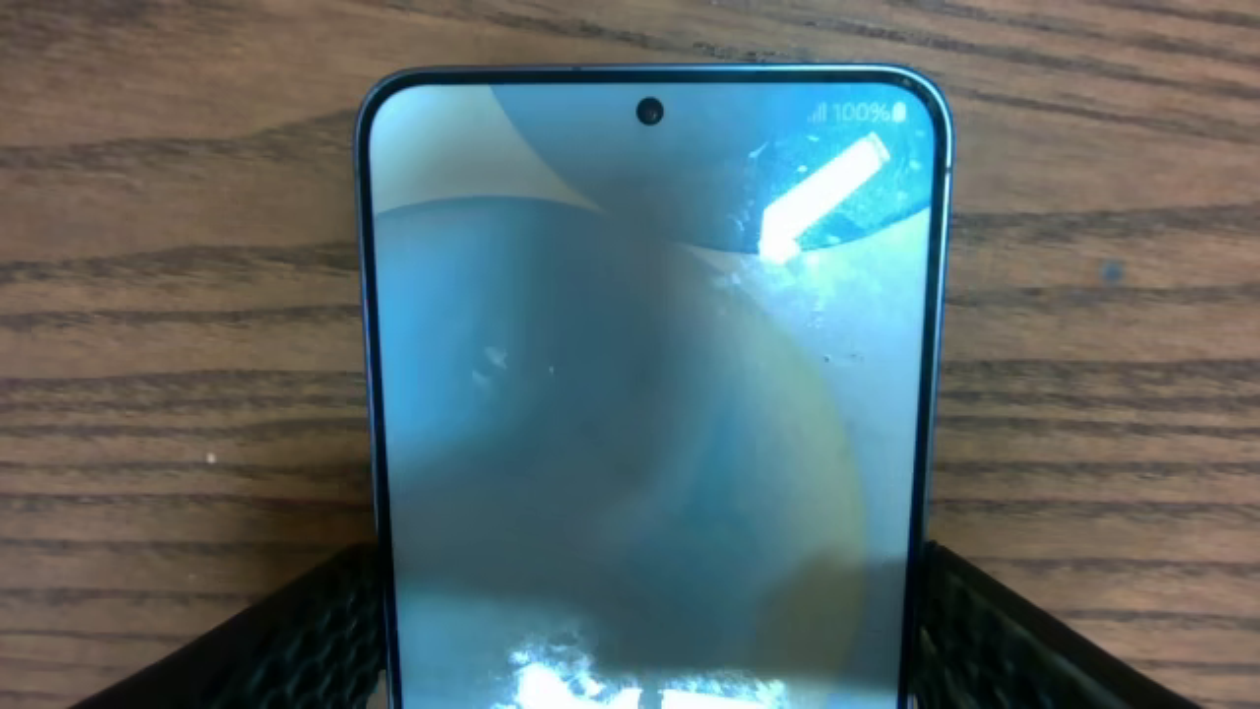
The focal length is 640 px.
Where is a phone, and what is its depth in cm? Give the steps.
Position in the image: (654, 229)
Opposite edges: (371, 386), (934, 386)
Apparent size = 934 - 371 = 563 px
Real size ≈ 7.5 cm
Depth = focal length × real size / apparent size = 640 × 7.5 / 563 = 8.5 cm
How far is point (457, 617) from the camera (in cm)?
8.9
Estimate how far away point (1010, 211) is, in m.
0.090
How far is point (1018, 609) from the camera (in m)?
0.072
